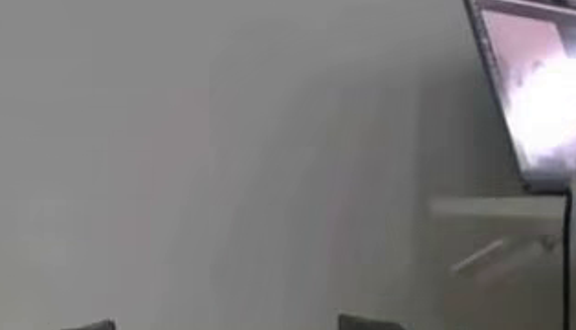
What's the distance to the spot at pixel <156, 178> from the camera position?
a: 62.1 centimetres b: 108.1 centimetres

a

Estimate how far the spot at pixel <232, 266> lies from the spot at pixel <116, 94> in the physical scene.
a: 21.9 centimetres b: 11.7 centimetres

a

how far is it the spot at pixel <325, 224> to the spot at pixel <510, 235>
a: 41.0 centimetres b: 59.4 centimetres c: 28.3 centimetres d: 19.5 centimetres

d

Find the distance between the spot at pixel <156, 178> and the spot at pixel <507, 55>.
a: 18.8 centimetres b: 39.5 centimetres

b

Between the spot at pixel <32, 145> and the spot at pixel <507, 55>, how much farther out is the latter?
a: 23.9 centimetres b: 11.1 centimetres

b

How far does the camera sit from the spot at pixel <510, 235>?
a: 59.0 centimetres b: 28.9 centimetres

a

